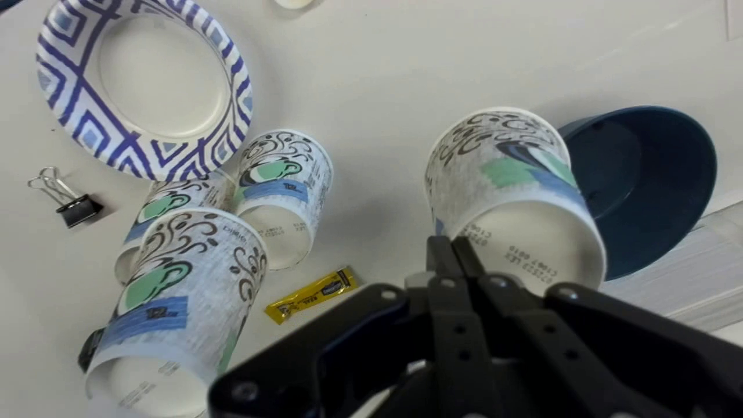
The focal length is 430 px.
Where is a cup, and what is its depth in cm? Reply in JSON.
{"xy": [285, 182], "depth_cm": 31.9}
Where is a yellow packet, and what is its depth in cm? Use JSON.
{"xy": [336, 283], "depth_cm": 47.3}
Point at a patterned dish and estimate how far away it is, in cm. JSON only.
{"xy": [145, 80], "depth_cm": 34.9}
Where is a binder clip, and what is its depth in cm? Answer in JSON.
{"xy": [78, 208], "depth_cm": 39.4}
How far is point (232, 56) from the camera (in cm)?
31.3
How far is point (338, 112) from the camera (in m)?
0.380
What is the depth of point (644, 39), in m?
0.369
